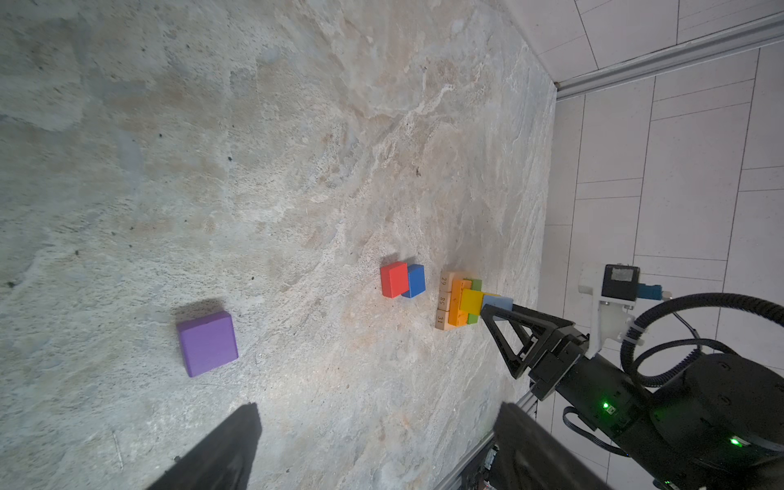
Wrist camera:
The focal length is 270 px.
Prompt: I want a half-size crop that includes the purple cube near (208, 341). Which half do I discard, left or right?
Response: right

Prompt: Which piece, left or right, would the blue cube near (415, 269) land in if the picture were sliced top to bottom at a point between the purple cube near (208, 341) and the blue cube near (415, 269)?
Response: right

